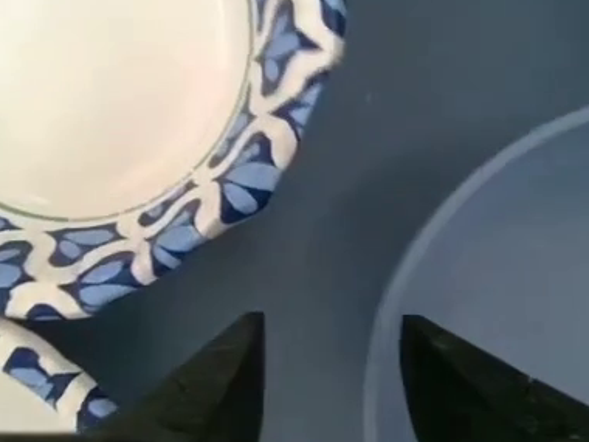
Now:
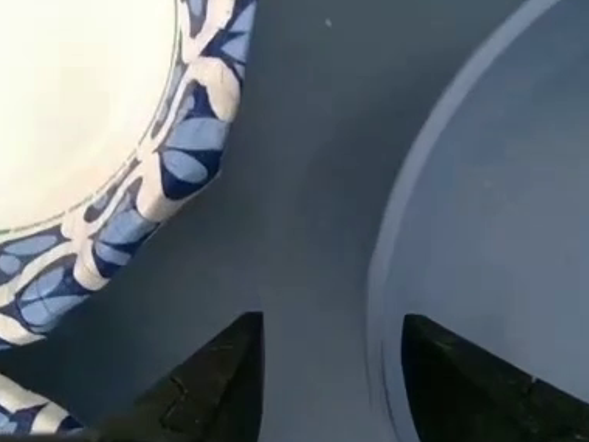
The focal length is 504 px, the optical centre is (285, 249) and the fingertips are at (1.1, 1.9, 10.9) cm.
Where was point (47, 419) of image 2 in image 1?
[79, 385]
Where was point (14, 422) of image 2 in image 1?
[51, 384]
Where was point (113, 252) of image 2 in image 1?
[168, 256]
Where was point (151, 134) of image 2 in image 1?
[208, 164]
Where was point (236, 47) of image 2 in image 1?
[301, 114]
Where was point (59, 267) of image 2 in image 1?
[118, 260]
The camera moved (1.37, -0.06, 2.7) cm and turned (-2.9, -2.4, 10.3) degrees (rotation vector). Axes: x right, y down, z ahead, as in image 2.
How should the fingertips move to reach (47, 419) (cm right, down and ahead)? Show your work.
Same point in image 1: (79, 385)
Lens distortion: small
Without the rotation = (79, 385) rotated by (2.9, 2.4, -10.3) degrees = (130, 388)
Parallax in x = 130 - 47 = 83 px
Pixels from centre = 130 - 285 = -155 px
Depth = (focal length * move right - pixels from centre * move ahead) / parallax = (504 * 1.37 - (-155) * 2.7) / 83 = (690.48 - (-418.5)) / 83 = 1108.98 / 83 = 13.4 cm
Right of the camera = (x - centre x) * depth / focal length = (47 - 285) * 13.4 / 504 = -6.3 cm
Down from the camera = (y - centre y) * depth / focal length = (419 - 249) * 13.4 / 504 = 4.5 cm
Offset = (right, down, depth) - fingertips = (-6.3, 4.5, 13.4) - (1.1, 1.9, 10.9) = (-7.4, 2.6, 2.5) cm
Between the fingers? no
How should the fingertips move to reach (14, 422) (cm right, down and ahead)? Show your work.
Same point in image 1: (51, 384)
Lens distortion: small
Without the rotation = (51, 384) rotated by (2.9, 2.4, -10.3) degrees = (104, 391)
Parallax in x = 104 - 14 = 90 px
Pixels from centre = 104 - 285 = -181 px
Depth = (focal length * move right - pixels from centre * move ahead) / parallax = (504 * 1.37 - (-181) * 2.7) / 90 = (690.48 - (-488.7)) / 90 = 1179.18 / 90 = 13.1 cm
Right of the camera = (x - centre x) * depth / focal length = (14 - 285) * 13.1 / 504 = -7.0 cm
Down from the camera = (y - centre y) * depth / focal length = (422 - 249) * 13.1 / 504 = 4.5 cm
Offset = (right, down, depth) - fingertips = (-7.0, 4.5, 13.1) - (1.1, 1.9, 10.9) = (-8.1, 2.6, 2.2) cm
Between the fingers? no
